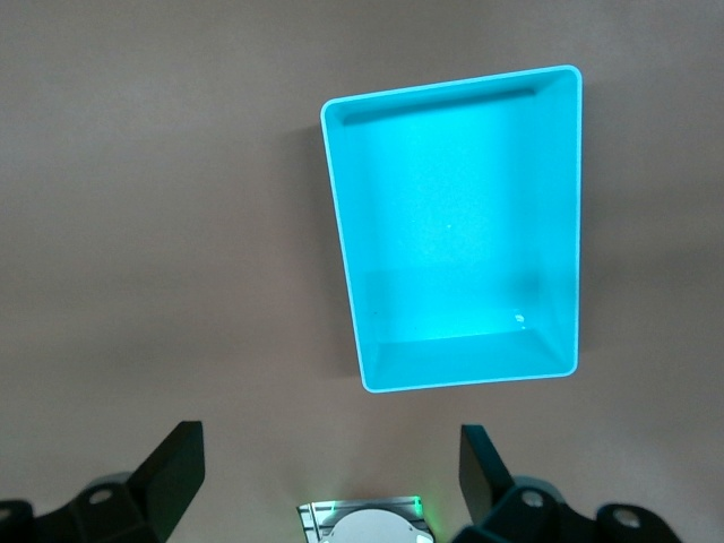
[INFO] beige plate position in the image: can't see any beige plate
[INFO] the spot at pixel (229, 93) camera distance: 50.3cm
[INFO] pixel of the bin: (453, 226)
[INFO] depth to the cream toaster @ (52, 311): not visible
